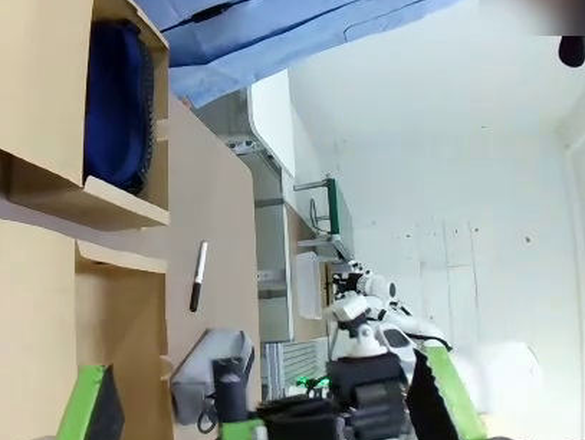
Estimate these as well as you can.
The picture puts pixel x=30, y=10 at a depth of 34.5 centimetres.
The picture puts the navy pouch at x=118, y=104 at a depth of 55.3 centimetres.
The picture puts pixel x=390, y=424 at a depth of 46.6 centimetres.
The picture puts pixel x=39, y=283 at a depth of 35.0 centimetres.
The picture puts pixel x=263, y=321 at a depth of 212.0 centimetres.
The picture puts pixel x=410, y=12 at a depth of 81.7 centimetres.
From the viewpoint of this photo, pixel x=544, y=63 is 313.0 centimetres away.
